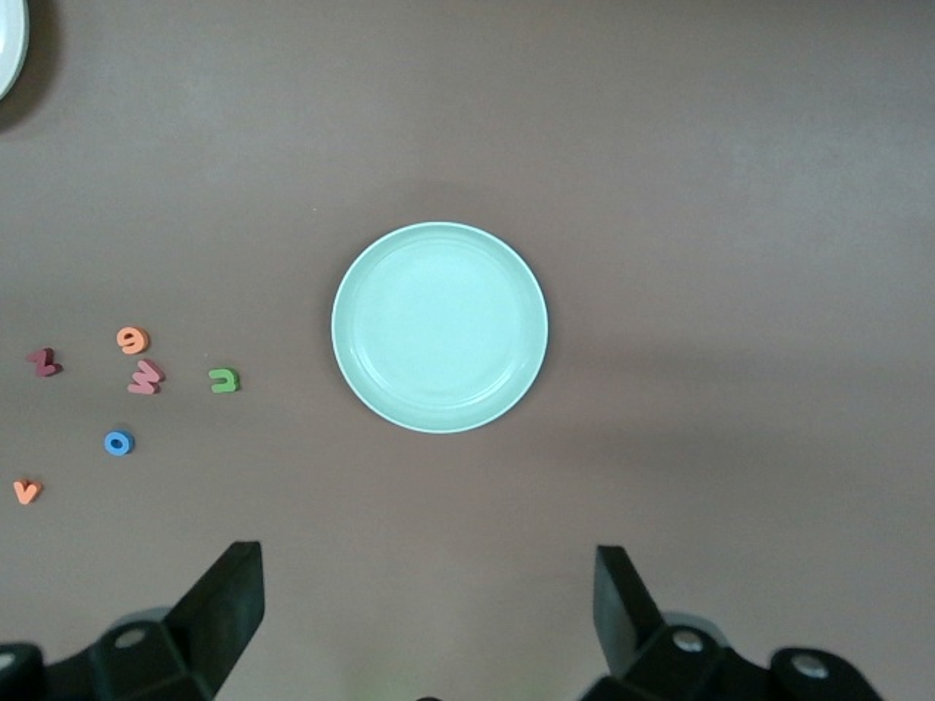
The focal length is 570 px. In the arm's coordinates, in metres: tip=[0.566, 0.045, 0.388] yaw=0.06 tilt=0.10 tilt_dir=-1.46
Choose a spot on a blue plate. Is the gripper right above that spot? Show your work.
Blue plate: pixel (440, 320)
Going straight down, the gripper lands at: (453, 330)
Offset right in the picture ~ -0.012 m
Offset up in the picture ~ 0.010 m
Picture right, in the arm's axes = (cos(yaw), sin(yaw)) = (cos(0.06), sin(0.06)) = (0.998, 0.060)
Picture up, in the arm's axes = (-sin(yaw), cos(yaw)) = (-0.060, 0.998)
Move = offset right * picture right + offset up * picture up = -0.012 * (0.998, 0.060) + 0.010 * (-0.060, 0.998) = (-0.013, 0.009) m
Target = tip + move = (0.566, 0.045) + (-0.013, 0.009) = (0.553, 0.054) m
Distance to move = sqrt((-0.013)**2 + 0.009**2) = 0.016 m
Lined up (within 0.02 m)? 0.016 < 0.02, so yes
